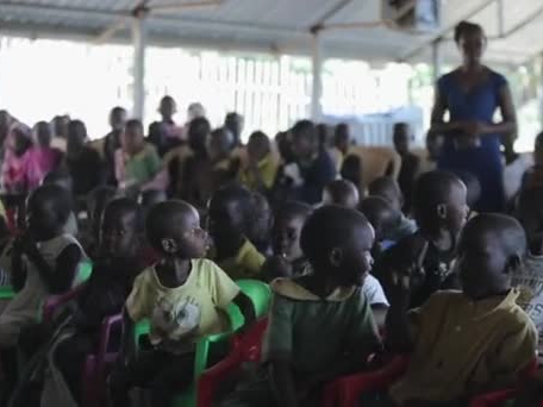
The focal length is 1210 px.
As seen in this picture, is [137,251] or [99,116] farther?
[99,116]

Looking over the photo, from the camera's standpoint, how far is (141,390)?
174 inches

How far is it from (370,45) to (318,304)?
11.4m

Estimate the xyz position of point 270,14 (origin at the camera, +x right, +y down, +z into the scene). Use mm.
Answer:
(-6, -2027, 12979)

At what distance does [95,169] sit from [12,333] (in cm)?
529

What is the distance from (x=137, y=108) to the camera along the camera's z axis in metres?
12.4

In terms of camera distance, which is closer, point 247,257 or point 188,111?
point 247,257

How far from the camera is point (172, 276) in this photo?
438cm

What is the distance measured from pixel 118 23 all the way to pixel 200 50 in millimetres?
1445

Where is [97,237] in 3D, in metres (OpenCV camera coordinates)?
(-0.84, 0.16, 5.84)

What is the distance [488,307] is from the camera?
10.9 feet

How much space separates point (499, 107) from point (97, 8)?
6251 mm

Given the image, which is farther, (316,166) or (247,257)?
(316,166)

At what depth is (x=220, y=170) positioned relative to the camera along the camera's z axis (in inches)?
365

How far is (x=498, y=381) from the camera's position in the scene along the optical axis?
325cm

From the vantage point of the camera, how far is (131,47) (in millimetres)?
13371

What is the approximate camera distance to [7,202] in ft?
28.4

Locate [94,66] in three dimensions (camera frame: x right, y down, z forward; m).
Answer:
(-2.20, -1.71, 15.08)

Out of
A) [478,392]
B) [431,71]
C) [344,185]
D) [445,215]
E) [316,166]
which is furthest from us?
[431,71]

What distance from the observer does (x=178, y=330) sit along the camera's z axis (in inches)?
170

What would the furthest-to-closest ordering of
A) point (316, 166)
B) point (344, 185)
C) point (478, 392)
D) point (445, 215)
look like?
point (316, 166) → point (344, 185) → point (445, 215) → point (478, 392)

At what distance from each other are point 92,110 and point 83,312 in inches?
423

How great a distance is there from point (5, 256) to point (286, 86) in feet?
32.6
